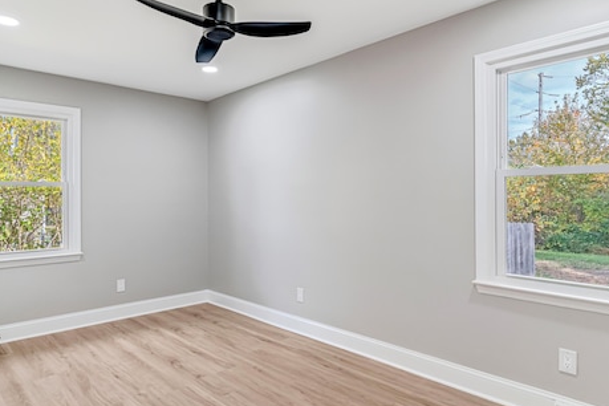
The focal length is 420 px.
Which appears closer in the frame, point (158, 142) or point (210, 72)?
point (210, 72)

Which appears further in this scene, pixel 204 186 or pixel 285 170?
pixel 204 186

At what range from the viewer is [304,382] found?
298 centimetres

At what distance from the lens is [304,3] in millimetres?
2724

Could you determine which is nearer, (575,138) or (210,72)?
(575,138)

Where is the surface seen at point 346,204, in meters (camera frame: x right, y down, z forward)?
(0.35, 0.02, 3.65)

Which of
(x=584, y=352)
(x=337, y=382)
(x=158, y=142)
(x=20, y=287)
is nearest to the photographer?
(x=584, y=352)

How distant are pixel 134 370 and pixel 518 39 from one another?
348cm

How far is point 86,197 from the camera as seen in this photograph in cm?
415

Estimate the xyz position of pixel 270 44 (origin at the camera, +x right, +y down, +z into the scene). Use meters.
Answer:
(-0.29, -1.28, 3.38)

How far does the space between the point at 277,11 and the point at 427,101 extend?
48.7 inches

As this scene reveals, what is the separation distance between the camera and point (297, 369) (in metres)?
3.20

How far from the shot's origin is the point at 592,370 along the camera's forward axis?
2.45 metres

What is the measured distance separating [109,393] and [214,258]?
2486mm

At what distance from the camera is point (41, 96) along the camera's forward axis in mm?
3860

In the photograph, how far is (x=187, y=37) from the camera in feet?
10.4

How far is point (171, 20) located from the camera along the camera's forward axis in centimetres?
284

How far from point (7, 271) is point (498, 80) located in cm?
433

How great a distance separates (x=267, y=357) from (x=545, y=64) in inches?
112

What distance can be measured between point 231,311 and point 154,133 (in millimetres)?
2236

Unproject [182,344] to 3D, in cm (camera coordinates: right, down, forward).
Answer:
(-110, 127, 365)

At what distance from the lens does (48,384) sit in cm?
280

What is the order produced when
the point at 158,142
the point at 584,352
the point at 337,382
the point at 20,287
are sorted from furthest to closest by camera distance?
1. the point at 158,142
2. the point at 20,287
3. the point at 337,382
4. the point at 584,352
